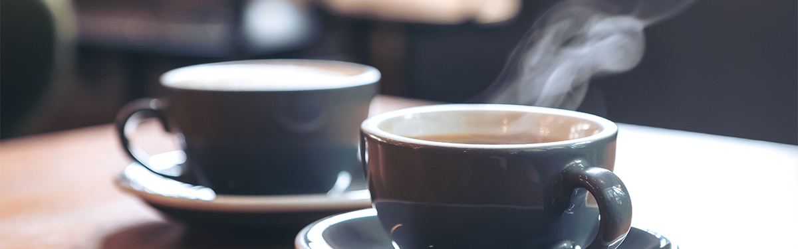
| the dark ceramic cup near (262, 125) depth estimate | 44.4 centimeters |
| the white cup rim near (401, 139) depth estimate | 35.2 centimeters |
